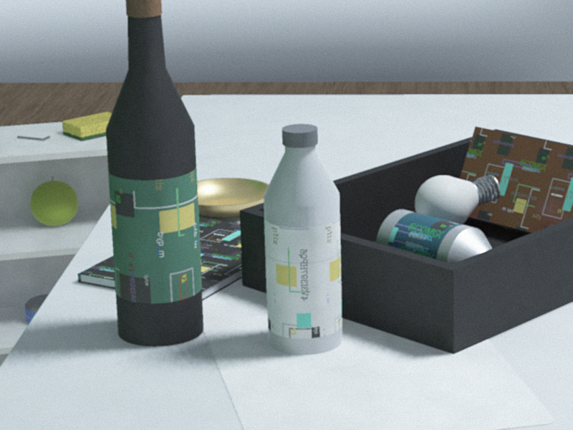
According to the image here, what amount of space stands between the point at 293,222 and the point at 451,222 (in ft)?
0.732

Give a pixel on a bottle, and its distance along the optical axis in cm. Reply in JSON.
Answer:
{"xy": [302, 249], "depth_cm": 146.6}

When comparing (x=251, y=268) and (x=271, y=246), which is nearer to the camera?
(x=271, y=246)

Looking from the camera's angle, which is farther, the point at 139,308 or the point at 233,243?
the point at 233,243

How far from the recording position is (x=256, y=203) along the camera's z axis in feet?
6.065

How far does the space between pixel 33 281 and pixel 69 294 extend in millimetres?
1523

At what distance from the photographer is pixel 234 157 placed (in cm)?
209.6

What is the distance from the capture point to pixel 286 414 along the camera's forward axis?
137.9cm

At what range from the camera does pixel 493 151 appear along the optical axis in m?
1.785

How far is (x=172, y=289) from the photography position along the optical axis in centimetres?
150.9

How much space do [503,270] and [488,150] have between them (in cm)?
29.8

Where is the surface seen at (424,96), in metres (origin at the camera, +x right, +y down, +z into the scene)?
(0.185, -0.159, 2.358)

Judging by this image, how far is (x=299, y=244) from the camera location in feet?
4.805

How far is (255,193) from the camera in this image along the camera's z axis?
191.3 cm

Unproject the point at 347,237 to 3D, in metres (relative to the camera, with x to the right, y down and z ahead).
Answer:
(0.054, 0.020, 1.555)

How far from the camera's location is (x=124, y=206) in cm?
149.2

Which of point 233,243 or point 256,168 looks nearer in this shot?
point 233,243

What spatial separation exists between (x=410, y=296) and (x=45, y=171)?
1688 mm
